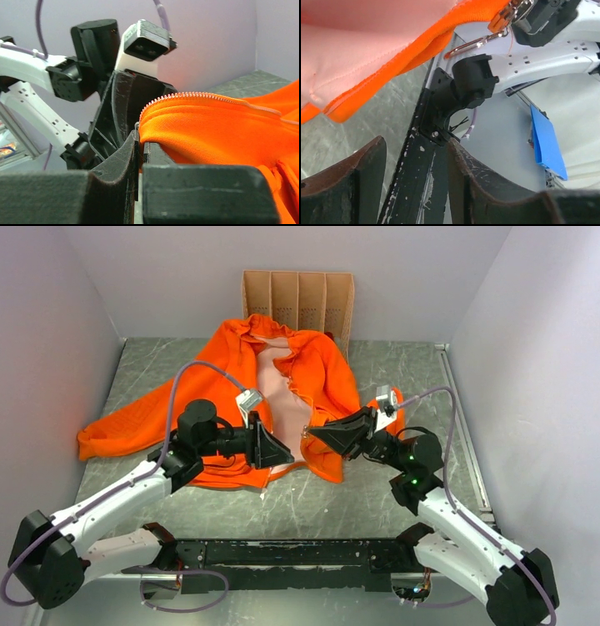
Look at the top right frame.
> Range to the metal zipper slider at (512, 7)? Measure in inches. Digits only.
4.3
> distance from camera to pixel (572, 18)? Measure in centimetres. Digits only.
30.6
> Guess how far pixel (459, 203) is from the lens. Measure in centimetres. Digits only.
7.8
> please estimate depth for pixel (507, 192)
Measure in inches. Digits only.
2.7
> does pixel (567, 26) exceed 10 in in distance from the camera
yes
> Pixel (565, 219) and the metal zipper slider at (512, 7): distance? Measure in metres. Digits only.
0.097
